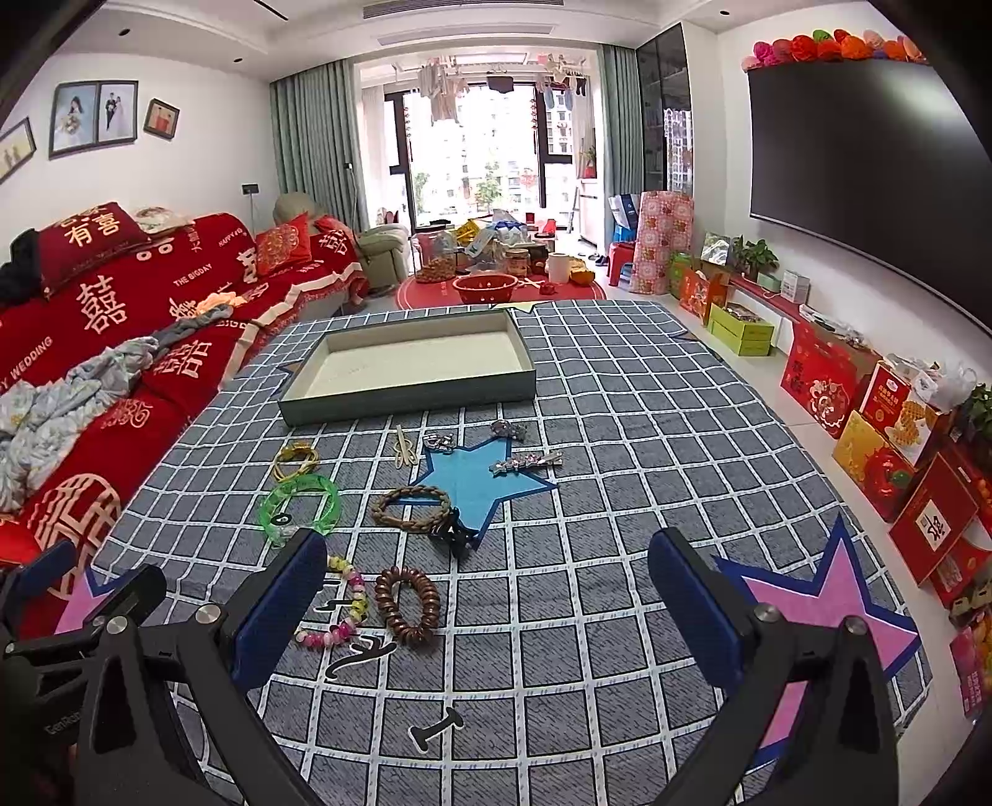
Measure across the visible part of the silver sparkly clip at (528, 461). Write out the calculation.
True size ≈ 6.4 cm
Opposite edges: (489, 468), (562, 456)
Size in pixels = √((562 − 489)² + (468 − 456)²) = 74 px
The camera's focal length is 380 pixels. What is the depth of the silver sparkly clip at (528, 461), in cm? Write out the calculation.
Distance from the camera = focal length × true size ÷ size in pixels = 380 × 6.4 ÷ 74 = 32.9 cm
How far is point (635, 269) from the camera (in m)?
2.462
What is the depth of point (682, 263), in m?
2.214
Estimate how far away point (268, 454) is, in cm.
36.2
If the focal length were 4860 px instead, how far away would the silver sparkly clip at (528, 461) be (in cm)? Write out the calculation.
Distance from the camera = focal length × true size ÷ size in pixels = 4860 × 6.4 ÷ 74 = 420.3 cm
